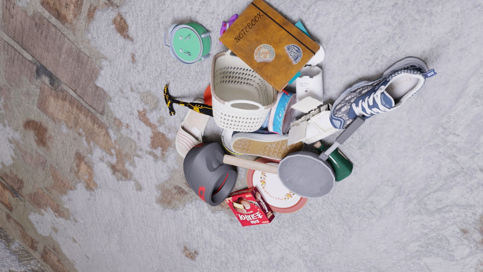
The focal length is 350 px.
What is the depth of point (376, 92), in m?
0.812
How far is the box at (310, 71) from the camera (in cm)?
97.4
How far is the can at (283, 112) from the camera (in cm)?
102.2
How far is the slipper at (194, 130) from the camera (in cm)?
125.7
